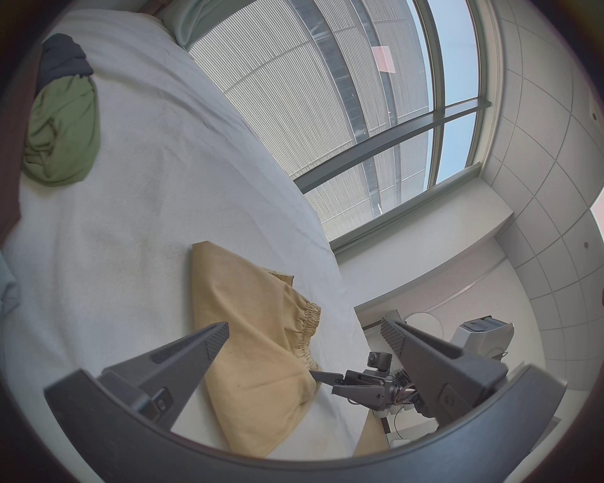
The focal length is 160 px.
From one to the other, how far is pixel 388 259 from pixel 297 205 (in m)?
1.499

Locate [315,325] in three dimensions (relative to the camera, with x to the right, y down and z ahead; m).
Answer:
(0.025, 0.157, 0.283)

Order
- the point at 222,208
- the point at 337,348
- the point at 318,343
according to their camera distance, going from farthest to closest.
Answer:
the point at 337,348 > the point at 318,343 > the point at 222,208

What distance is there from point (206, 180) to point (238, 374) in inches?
11.91

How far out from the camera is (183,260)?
16.5 cm

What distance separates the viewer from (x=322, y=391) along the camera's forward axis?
0.262m

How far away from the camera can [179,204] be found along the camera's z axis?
189 mm

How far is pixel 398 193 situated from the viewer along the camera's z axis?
1.861 m

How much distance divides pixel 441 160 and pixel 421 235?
3.565ft

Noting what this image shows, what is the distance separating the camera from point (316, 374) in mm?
243

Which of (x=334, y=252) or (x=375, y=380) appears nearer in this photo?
(x=375, y=380)

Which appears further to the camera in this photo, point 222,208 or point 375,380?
point 222,208

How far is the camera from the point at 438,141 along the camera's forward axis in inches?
51.47

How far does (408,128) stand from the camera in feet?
3.684

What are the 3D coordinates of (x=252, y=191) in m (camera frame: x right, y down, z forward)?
(-0.138, -0.141, 0.438)

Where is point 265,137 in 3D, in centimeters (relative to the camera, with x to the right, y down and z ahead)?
(-26.8, -76.9, 106.2)

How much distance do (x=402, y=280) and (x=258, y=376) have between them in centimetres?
204.1

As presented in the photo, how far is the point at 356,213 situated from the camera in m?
1.945

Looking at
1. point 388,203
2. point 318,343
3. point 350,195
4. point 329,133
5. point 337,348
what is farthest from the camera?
point 388,203

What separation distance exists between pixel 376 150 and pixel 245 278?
1500 millimetres

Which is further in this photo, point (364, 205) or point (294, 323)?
point (364, 205)

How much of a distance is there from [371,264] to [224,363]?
2.062 metres

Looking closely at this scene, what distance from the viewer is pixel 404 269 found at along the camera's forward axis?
5.738 feet
